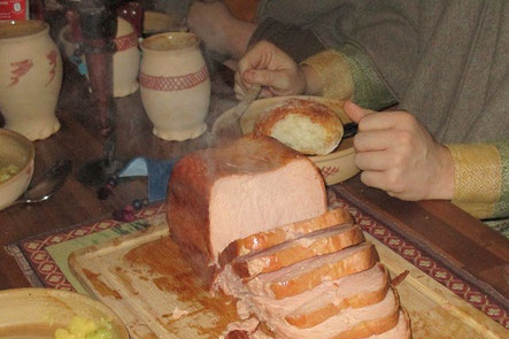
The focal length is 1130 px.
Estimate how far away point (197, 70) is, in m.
1.308
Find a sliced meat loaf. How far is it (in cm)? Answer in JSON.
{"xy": [238, 197], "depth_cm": 109.2}
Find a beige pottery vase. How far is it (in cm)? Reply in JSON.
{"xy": [175, 85], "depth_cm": 130.1}
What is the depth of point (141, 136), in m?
1.345
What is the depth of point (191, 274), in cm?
110.0
